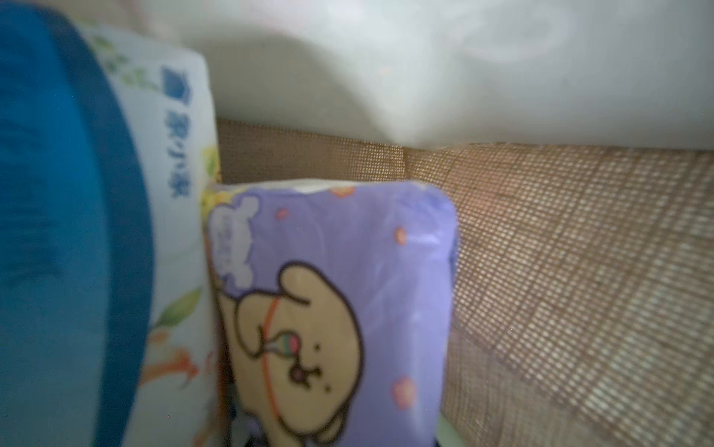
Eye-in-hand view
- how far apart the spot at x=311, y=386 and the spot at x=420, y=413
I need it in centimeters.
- 2.6 cm.
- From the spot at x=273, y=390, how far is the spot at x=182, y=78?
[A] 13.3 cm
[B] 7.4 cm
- B
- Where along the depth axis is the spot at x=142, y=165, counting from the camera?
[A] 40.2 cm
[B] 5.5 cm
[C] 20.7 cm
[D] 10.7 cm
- B
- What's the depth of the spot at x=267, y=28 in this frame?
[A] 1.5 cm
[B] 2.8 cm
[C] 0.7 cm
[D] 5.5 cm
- D
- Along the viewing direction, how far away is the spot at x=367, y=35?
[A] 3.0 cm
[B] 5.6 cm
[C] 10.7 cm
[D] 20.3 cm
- B
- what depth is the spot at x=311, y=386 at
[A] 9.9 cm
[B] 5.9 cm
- B
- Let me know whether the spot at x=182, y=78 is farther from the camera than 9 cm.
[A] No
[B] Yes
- A
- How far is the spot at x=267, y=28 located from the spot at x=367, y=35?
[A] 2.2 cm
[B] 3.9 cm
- A
